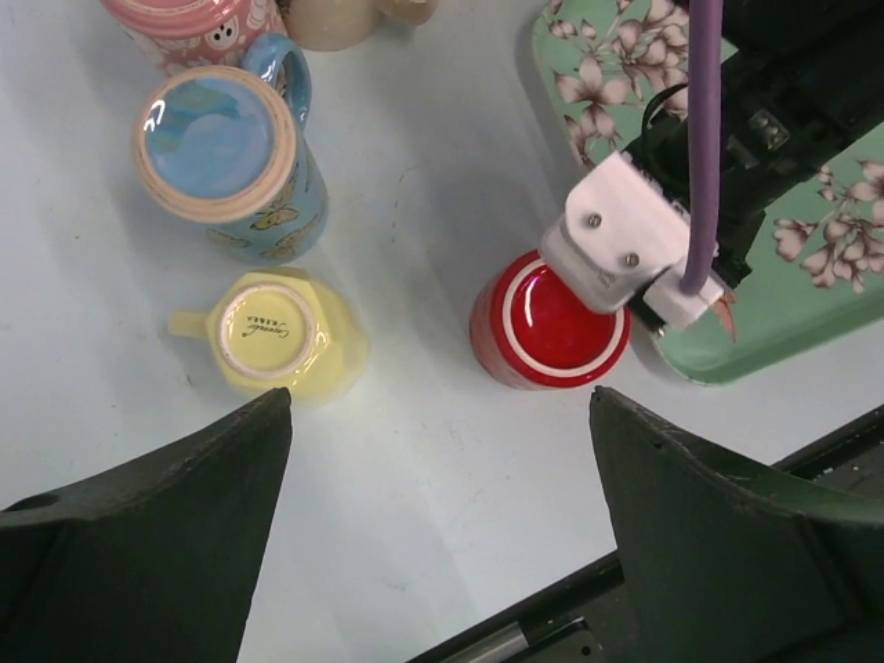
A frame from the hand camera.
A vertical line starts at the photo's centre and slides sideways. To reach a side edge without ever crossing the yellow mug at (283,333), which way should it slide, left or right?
right

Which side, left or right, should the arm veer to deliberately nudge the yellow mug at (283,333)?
left

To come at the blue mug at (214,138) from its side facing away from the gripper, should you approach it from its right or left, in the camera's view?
left

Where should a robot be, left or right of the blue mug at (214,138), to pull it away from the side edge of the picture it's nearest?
right

